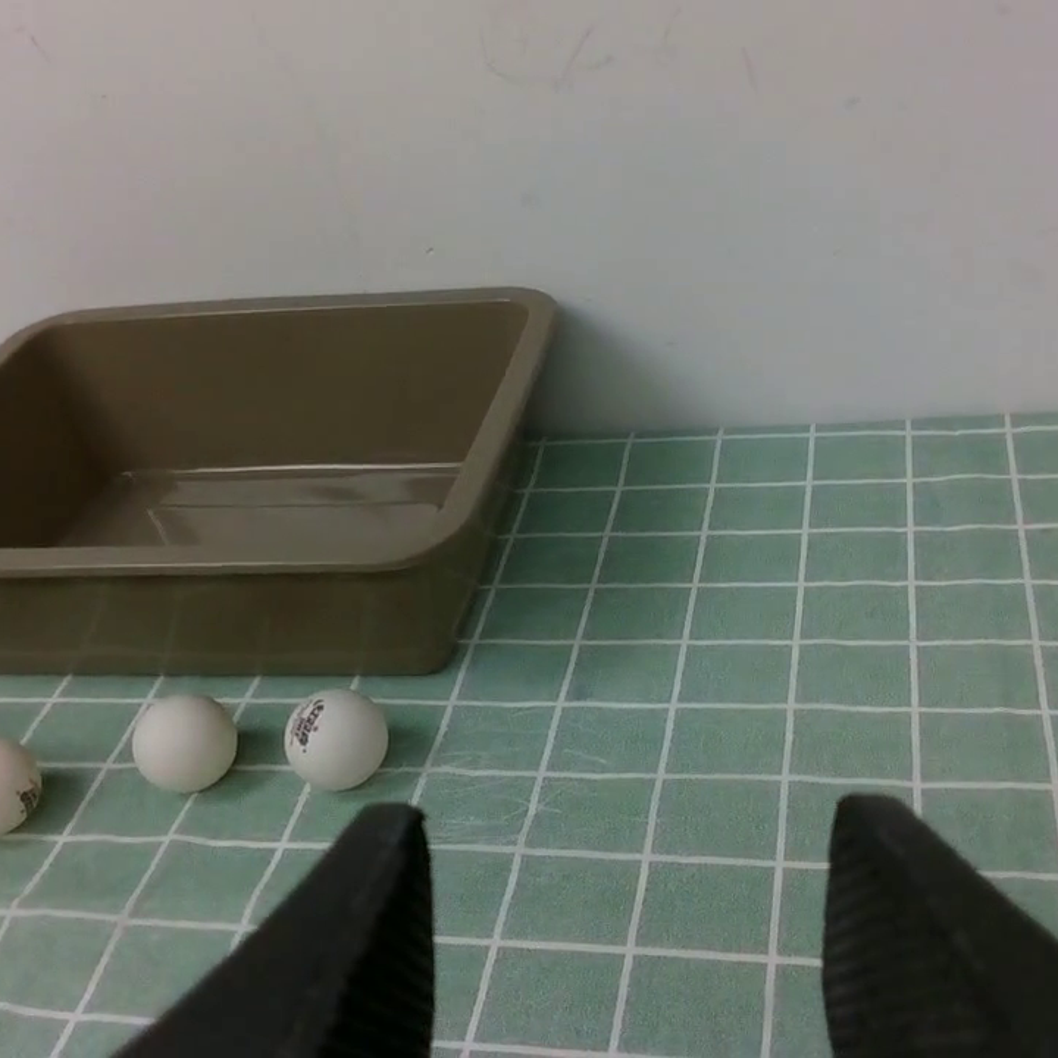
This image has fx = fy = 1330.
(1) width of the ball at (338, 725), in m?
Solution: Roughly 0.040 metres.
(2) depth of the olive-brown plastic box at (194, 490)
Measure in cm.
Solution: It's roughly 75.1 centimetres from the lens.
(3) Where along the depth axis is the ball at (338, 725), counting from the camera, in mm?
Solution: Estimated at 524 millimetres.
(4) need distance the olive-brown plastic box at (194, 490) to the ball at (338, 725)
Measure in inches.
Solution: Roughly 10.9 inches in a straight line.
